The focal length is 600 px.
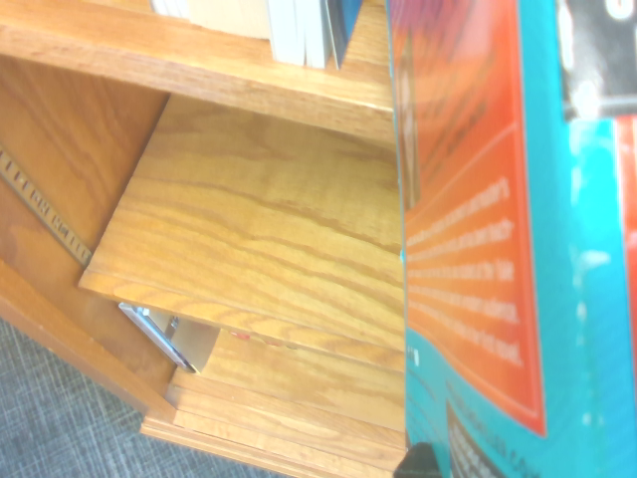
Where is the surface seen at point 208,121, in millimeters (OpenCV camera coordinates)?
(-106, -112, 576)

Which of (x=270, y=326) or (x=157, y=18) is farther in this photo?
(x=270, y=326)

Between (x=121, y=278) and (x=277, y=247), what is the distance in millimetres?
138

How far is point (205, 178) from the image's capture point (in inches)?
21.97

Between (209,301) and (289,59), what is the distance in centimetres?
33.3

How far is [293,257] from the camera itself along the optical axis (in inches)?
20.85

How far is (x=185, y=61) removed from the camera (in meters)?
0.22

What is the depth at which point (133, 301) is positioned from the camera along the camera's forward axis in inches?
20.66

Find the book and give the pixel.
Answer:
(498, 250)

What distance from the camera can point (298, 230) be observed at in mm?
538

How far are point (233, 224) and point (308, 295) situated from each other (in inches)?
3.73

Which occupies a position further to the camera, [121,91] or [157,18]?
[121,91]

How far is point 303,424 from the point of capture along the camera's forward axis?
83.1cm

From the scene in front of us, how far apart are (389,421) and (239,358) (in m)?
0.23

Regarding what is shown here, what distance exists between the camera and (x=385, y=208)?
21.35 inches

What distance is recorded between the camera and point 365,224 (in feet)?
1.76

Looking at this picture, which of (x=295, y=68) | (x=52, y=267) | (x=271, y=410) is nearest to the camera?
(x=295, y=68)

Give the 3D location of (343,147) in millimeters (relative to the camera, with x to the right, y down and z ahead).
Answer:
(23, -86, 564)
